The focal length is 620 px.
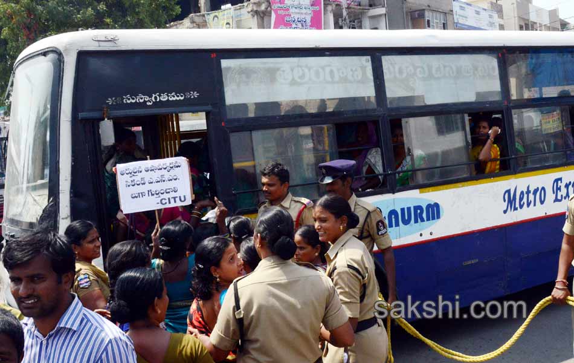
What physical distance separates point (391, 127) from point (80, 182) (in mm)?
2856

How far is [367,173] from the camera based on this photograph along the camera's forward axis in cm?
568

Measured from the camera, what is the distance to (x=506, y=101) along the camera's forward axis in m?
6.46

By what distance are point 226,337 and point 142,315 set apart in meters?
0.44

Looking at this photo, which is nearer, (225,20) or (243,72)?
(243,72)

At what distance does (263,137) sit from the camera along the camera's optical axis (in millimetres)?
5176

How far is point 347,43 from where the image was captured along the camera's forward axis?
5594 millimetres

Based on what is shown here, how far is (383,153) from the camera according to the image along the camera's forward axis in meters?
5.68

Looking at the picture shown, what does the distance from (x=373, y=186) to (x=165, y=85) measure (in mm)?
2081

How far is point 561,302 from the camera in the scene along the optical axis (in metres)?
4.18

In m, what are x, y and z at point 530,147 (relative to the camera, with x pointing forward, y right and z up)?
(6.66, 2.63, 0.36)

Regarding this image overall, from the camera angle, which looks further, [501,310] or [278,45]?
[501,310]

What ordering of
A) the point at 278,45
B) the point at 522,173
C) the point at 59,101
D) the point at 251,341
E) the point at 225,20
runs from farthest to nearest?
the point at 225,20, the point at 522,173, the point at 278,45, the point at 59,101, the point at 251,341

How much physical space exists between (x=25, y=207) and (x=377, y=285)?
290 cm

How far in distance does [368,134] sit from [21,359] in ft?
13.6

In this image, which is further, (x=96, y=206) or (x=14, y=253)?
(x=96, y=206)

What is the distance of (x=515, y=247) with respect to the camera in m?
6.44

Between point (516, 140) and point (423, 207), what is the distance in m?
1.50

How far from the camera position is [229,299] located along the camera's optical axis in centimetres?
284

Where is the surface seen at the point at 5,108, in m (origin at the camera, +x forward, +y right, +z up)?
(14.17, -6.47, 1.67)

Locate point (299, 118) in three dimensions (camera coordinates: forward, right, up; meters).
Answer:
(5.32, 0.11, 0.54)

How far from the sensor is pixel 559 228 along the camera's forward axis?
22.5 feet

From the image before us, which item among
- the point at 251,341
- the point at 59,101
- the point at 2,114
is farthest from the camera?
the point at 2,114
